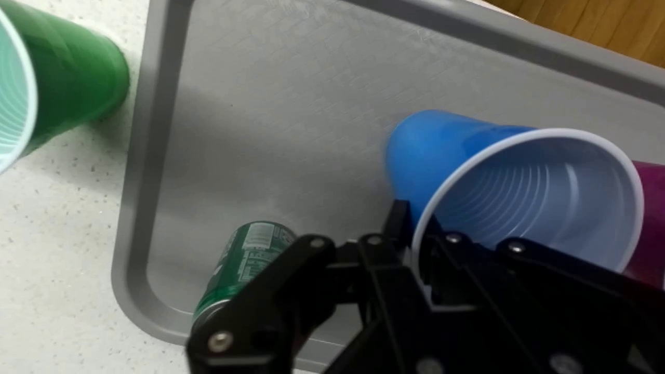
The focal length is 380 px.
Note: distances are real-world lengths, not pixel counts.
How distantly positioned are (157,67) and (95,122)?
2.66 inches

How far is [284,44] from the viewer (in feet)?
0.84

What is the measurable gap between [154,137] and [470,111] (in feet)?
0.74

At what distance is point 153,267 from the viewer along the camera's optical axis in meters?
0.30

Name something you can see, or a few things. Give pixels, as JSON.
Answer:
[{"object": "cup", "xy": [441, 156]}]

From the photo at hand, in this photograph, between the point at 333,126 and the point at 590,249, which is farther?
the point at 333,126

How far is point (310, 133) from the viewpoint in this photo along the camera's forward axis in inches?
10.85

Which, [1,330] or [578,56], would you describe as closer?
[578,56]

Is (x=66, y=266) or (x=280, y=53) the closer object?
(x=280, y=53)

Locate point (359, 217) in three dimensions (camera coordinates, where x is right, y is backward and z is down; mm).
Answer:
(19, -297, 28)

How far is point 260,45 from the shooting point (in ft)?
0.84

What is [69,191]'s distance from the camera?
28.3 centimetres

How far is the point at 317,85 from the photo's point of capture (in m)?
0.27

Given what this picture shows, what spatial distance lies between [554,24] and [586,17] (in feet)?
0.31

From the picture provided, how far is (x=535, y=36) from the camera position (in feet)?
0.82

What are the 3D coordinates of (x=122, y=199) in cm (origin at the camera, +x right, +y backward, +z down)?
(-15.1, -26.9, 1.2)

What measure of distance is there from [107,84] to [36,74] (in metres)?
0.08

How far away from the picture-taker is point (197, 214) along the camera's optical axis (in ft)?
0.95
